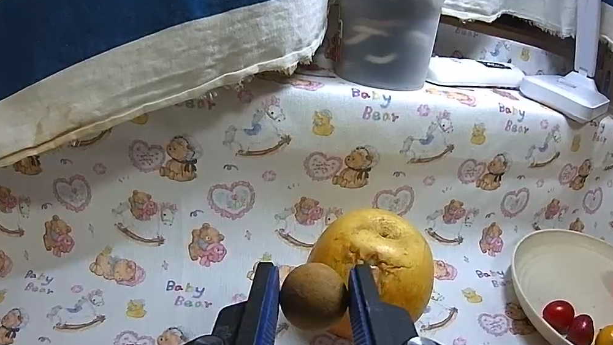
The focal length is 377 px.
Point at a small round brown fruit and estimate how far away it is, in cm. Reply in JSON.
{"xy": [314, 306], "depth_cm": 11.2}
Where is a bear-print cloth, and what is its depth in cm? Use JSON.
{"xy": [66, 258], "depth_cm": 26.3}
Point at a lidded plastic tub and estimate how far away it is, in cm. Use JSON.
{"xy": [391, 19], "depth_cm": 25.5}
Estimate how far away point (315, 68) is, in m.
0.31
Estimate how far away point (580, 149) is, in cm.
31.6
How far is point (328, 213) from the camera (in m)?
0.30
